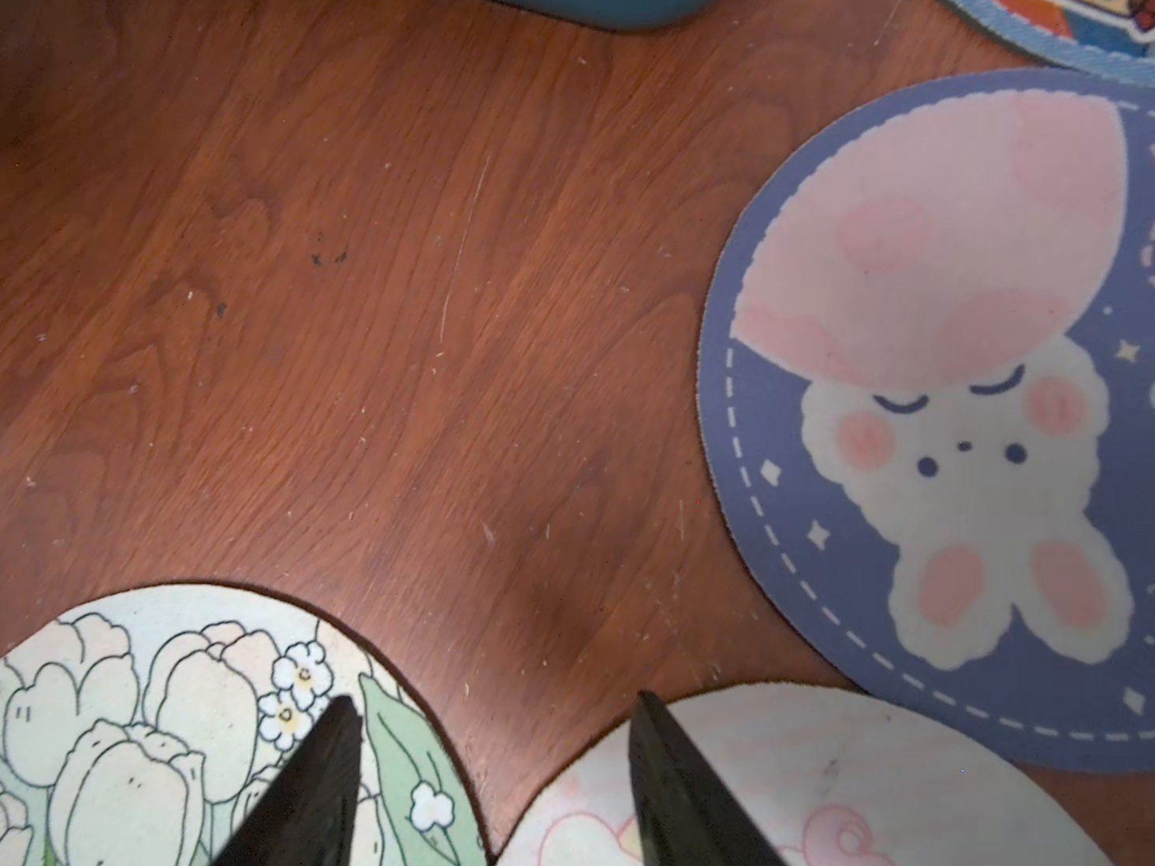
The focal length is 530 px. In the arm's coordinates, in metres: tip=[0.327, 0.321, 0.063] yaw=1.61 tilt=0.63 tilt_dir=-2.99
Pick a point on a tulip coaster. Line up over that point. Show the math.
Tulip coaster: at (159, 763)
Where the gripper would land: (518, 656)
Offset right in the image ≈ -0.100 m
Offset up in the image ≈ -0.029 m
Image right, in the arm's axes = (cos(yaw), sin(yaw)) = (cos(1.61), sin(1.61)) = (-0.039, 0.999)
Image up, in the arm's axes = (-sin(yaw), cos(yaw)) = (-0.999, -0.039)
Move = offset right × image right + offset up × image up = -0.100 × (-0.039, 0.999) + (-0.029) × (-0.999, -0.039) = (0.033, -0.099) m
Target = tip + move = (0.327, 0.321) + (0.033, -0.099) = (0.360, 0.222) m
Length of the move = √(0.033² + (-0.099)²) = 0.104 m
Lined up already (within 0.02 m)? 0.104 ≥ 0.02, so no
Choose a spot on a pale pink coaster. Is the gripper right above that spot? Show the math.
Pale pink coaster: at (832, 785)
Where the gripper would land: (518, 656)
Offset right in the image ≈ 0.080 m
Offset up in the image ≈ -0.027 m
Image right, in the arm's axes = (cos(yaw), sin(yaw)) = (cos(1.61), sin(1.61)) = (-0.039, 0.999)
Image up, in the arm's axes = (-sin(yaw), cos(yaw)) = (-0.999, -0.039)
Move = offset right × image right + offset up × image up = 0.080 × (-0.039, 0.999) + (-0.027) × (-0.999, -0.039) = (0.024, 0.081) m
Target = tip + move = (0.327, 0.321) + (0.024, 0.081) = (0.351, 0.402) m
Length of the move = √(0.024² + 0.081²) = 0.084 m
Lined up (within 0.02 m)? 0.084 ≥ 0.02, so no
